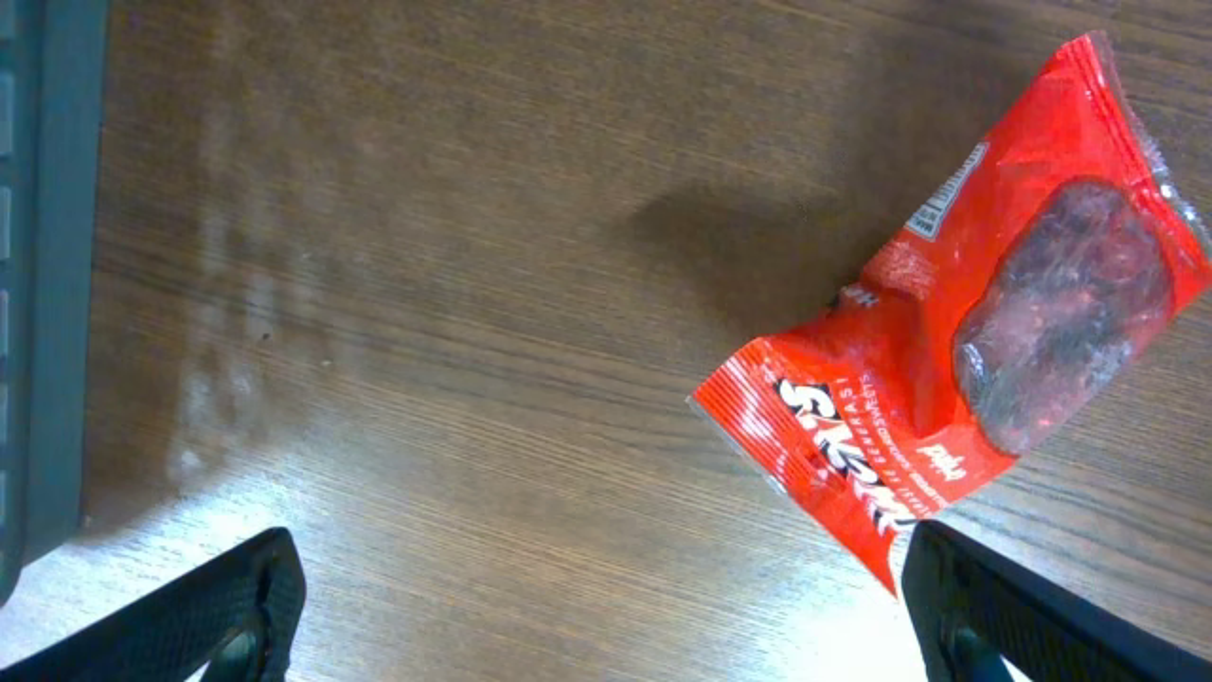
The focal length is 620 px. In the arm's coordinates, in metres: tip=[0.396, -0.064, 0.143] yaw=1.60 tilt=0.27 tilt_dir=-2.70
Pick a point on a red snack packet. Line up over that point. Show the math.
Red snack packet: pixel (885, 404)
Spot straight below the gripper: (648, 349)
Error right in the image ≈ 0.073 m
Error up in the image ≈ -0.001 m
Image right, in the arm's axes = (cos(yaw), sin(yaw)) = (cos(1.60), sin(1.60)) = (-0.029, 1.000)
Image up, in the arm's axes = (-sin(yaw), cos(yaw)) = (-1.000, -0.029)
Move = error right × image right + error up × image up = 0.073 × (-0.029, 1.000) + (-0.001) × (-1.000, -0.029) = (-0.001, 0.073) m
Target = tip + move = (0.396, -0.064) + (-0.001, 0.073) = (0.395, 0.009) m
Length of the move = √((-0.001)² + 0.073²) = 0.073 m
Already lined up (within 0.02 m)? 0.073 ≥ 0.02, so no
